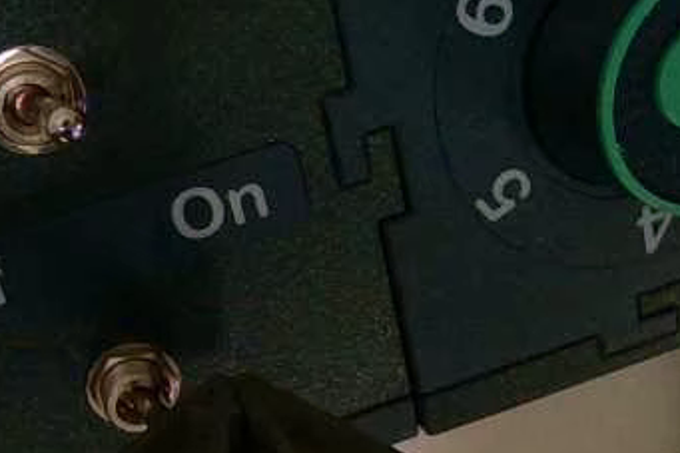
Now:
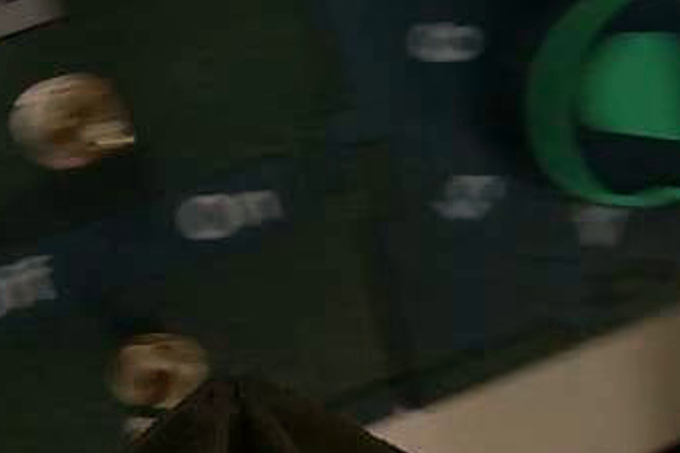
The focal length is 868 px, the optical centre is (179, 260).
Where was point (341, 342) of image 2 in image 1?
[345, 354]
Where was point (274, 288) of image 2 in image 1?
[269, 294]
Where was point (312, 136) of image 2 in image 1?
[317, 121]
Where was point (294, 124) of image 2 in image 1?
[296, 106]
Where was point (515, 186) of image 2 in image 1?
[553, 182]
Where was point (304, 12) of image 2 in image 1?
out of view
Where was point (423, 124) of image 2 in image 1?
[449, 109]
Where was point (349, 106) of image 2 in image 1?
[363, 86]
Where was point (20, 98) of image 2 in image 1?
out of view
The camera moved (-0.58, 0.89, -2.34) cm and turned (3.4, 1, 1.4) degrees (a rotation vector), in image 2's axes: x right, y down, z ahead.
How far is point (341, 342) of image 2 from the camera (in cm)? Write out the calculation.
In image 1: (345, 354)
Lens distortion: small
With the camera's turn undone = (345, 354) rotated by (-3.4, -1, -1.4) degrees = (334, 402)
Shift in y = 402 − 342 = 60 px
Pixels from centre = 402 − 260 = 142 px
Depth = (focal length × move down − pixels from centre × move ahead) ÷ shift = (868 × 0.89 − 142 × (-2.34)) ÷ 60 = (772.52 − (-332.28)) ÷ 60 = 1104.8 ÷ 60 = 18.4 cm
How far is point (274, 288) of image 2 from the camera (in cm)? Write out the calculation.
In image 1: (269, 294)
Lens distortion: small
With the camera's turn undone = (269, 294) rotated by (-3.4, -1, -1.4) degrees = (255, 344)
Shift in y = 344 − 288 = 56 px
Pixels from centre = 344 − 260 = 84 px
Depth = (focal length × move down − pixels from centre × move ahead) ÷ shift = (868 × 0.89 − 84 × (-2.34)) ÷ 56 = (772.52 − (-196.56)) ÷ 56 = 969.08 ÷ 56 = 17.3 cm
